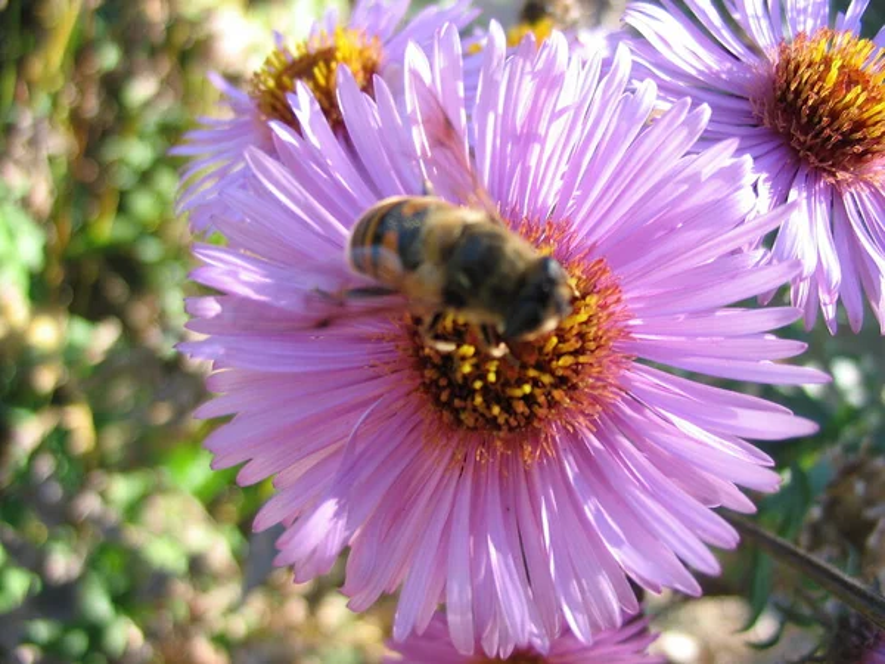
1. Determine the length of the bee seen at (457, 263). (in metres)
0.013m
2. How far is the bee seen at (457, 263) from me, looking through this camera in metres?
0.079m
